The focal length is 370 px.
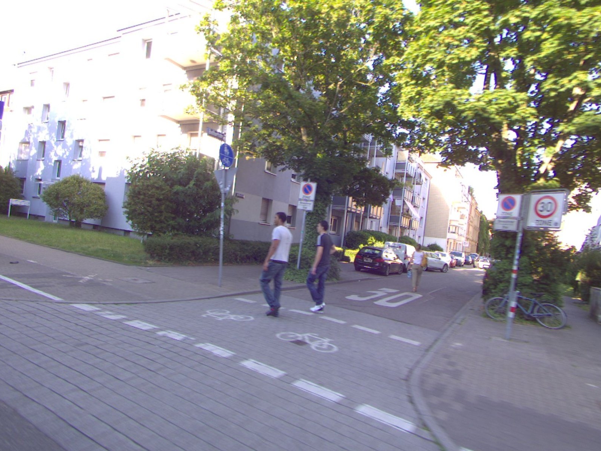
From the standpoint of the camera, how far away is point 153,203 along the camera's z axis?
12.3m

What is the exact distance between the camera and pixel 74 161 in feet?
83.6

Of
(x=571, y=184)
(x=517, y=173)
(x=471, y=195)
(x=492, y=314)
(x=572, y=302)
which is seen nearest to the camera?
(x=492, y=314)

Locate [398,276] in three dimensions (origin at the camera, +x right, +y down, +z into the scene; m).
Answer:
(5.72, 2.83, 21.61)

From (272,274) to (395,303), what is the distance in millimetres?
5070

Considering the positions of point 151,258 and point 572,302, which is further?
point 572,302

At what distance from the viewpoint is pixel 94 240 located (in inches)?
638

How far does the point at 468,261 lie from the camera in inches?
2356

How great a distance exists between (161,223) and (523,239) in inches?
444

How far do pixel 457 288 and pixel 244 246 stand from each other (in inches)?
405

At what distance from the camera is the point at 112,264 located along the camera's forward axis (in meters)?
10.7

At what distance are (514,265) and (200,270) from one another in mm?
9175

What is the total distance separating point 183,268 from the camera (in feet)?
37.4

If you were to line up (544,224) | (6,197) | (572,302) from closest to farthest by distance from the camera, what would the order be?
(544,224), (572,302), (6,197)

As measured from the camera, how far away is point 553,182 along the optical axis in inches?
415

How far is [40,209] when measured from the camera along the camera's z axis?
27.4 m

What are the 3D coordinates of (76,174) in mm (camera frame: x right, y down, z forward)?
(-15353, -3342, 25235)

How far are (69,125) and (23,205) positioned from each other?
21.2 ft

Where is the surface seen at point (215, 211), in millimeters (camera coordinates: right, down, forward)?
(-3453, -559, 15052)

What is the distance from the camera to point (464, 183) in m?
69.4

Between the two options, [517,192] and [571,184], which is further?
[571,184]

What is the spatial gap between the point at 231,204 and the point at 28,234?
8510 millimetres

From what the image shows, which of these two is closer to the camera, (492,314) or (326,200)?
(492,314)
